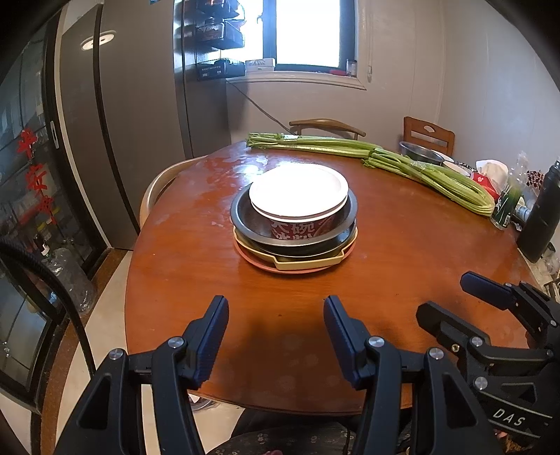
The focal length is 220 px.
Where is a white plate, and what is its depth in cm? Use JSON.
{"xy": [294, 190], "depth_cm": 22.5}
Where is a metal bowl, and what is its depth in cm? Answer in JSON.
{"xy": [424, 157], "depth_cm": 49.3}
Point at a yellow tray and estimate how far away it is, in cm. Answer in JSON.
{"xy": [327, 261], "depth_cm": 21.5}
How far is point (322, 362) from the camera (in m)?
0.173
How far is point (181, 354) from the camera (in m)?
0.070
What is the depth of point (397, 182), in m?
0.467
